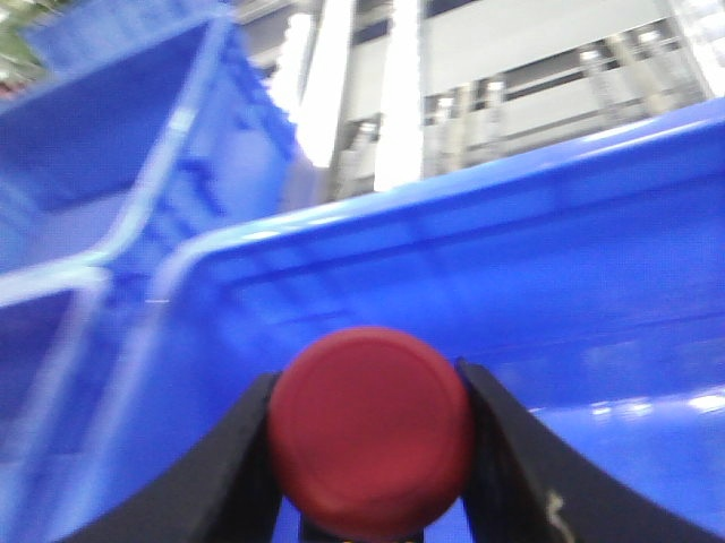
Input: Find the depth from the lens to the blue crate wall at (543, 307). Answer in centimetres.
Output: Measured from the camera, the blue crate wall at (543, 307) is 33.3 cm away.
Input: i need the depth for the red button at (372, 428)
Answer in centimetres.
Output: In this image, the depth of the red button at (372, 428) is roughly 9.8 cm.
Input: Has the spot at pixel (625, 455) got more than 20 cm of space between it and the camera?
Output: yes
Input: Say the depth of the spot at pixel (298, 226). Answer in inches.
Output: The distance between the lens and the spot at pixel (298, 226) is 11.8 in.
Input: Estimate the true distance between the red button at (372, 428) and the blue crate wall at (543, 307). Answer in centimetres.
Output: The vector from the red button at (372, 428) to the blue crate wall at (543, 307) has a length of 25.9 cm.
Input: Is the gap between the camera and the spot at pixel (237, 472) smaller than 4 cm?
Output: no
